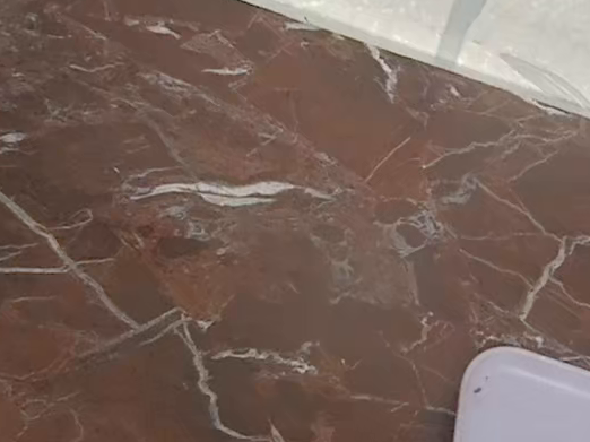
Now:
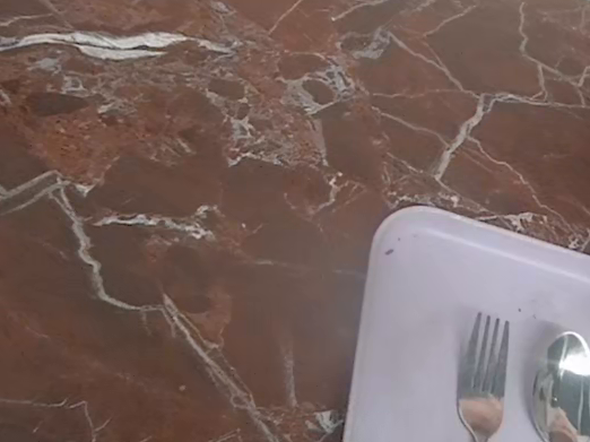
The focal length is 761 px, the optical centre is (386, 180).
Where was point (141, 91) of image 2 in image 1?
[254, 234]
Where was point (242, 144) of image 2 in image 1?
[342, 284]
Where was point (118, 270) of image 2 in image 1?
[232, 402]
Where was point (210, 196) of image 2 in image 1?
[313, 333]
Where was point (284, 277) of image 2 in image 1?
[380, 412]
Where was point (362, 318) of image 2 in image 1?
out of view
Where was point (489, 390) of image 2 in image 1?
out of view
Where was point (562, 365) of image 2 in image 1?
out of view
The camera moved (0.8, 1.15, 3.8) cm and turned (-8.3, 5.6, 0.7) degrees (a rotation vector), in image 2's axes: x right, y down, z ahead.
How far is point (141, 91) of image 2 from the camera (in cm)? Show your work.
Same point in image 1: (254, 234)
Lens distortion: small
Without the rotation = (254, 234) rotated by (8.3, -5.6, -0.7) degrees = (176, 126)
Disparity in x = 176 - 141 = 35 px
Pixels from centre = 176 - 386 = -210 px
Depth = (focal length * move right - pixels from centre * move ahead) / disparity = (761 * 0.8 - (-210) * 3.8) / 35 = (608.8 - (-798)) / 35 = 1406.8 / 35 = 40.2 cm
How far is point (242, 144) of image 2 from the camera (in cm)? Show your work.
Same point in image 1: (342, 284)
Lens distortion: small, but non-square pixels can throw off triangulation
Estimated depth ~ 41.1 cm
